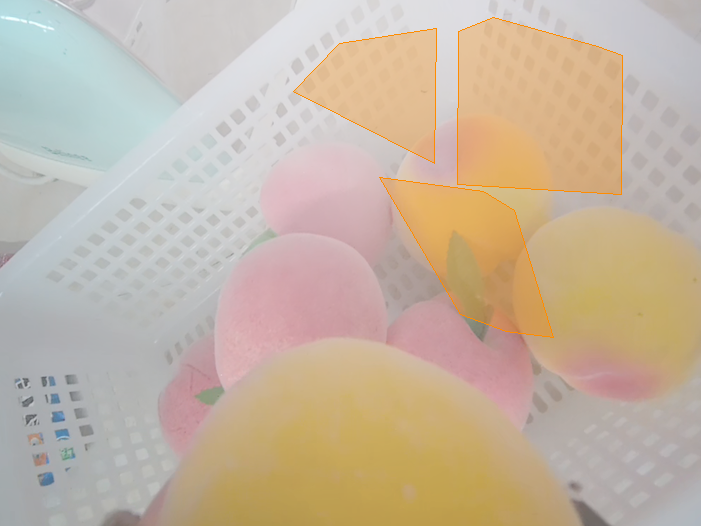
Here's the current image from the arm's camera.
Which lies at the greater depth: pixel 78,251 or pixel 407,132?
pixel 407,132
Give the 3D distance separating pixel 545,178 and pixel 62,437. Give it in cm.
28.5 cm
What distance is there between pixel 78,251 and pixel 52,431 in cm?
9.2 cm
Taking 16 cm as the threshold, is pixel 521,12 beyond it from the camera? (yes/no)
yes
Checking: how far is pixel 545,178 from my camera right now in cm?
23.8 cm
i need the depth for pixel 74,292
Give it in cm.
28.1 cm
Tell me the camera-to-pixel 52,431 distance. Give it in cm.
25.5 cm
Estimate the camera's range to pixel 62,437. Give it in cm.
25.8 cm
